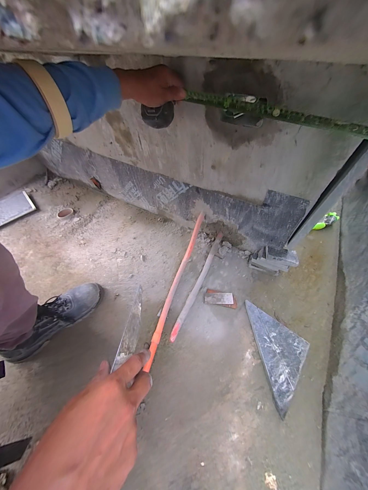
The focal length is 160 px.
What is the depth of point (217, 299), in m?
0.583
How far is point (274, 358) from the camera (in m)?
0.482
